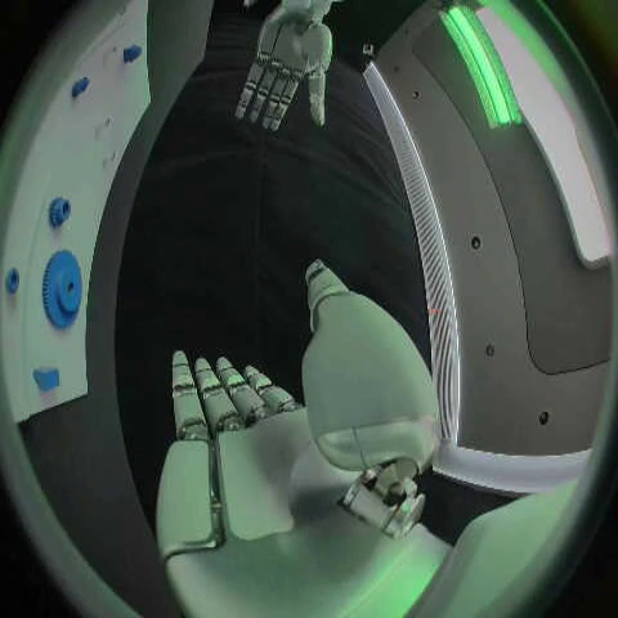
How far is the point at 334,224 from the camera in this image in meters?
0.688

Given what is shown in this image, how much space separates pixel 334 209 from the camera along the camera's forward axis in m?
0.701

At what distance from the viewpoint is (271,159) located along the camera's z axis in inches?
23.34

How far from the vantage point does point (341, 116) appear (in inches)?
34.77

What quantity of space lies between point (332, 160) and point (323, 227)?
36.2 centimetres

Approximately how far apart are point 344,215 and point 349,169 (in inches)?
11.24

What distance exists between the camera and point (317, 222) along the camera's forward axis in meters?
0.649

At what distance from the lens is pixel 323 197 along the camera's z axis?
2.248 feet

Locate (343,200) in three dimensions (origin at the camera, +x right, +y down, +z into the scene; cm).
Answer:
(18.3, -40.6, 73.8)

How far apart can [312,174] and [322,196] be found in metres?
0.097

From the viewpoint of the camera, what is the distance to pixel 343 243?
27.35 inches

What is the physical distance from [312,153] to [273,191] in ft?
1.003

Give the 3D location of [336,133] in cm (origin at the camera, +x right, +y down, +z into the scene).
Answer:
(19.3, -82.8, 81.4)

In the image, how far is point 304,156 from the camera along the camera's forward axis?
2.209 feet
